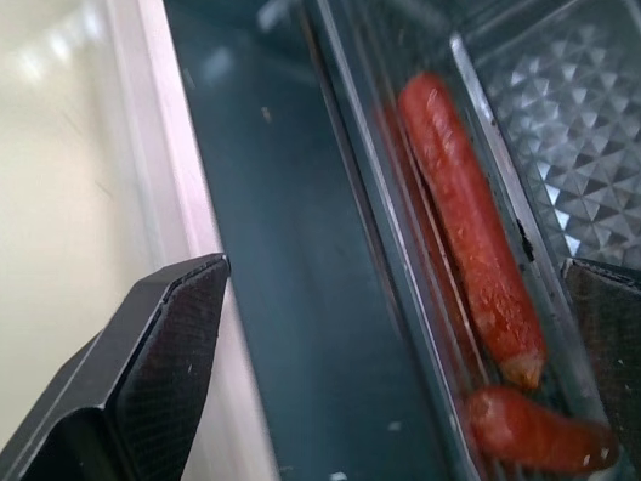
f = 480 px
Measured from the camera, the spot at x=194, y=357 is 8.0 centimeters away.
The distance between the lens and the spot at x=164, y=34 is 14.0 centimeters.
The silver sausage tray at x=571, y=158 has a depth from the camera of 22.6 centimeters.
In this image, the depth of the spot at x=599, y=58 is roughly 21.9 centimeters.
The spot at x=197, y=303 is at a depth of 8.2 centimeters.
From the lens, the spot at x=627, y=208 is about 21.2 centimeters away.
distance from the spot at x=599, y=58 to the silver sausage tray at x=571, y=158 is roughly 4.6 centimeters
